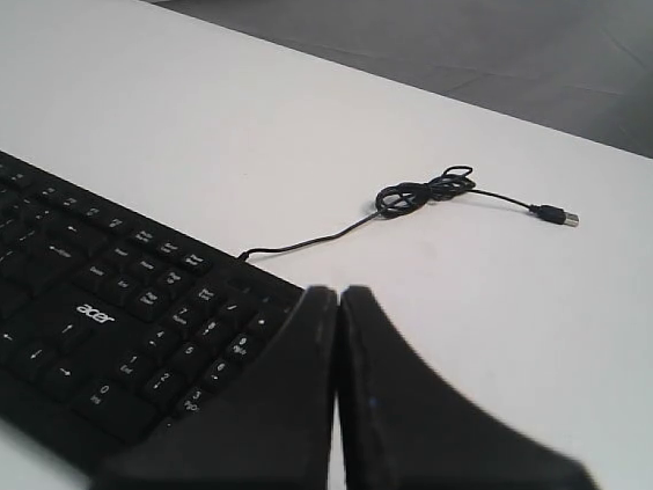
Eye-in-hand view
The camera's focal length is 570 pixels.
Operator: Do you know how far the fingertips are from the keyboard at column 105, row 323? Tell me briefly.
Robot: approx 22.2 cm
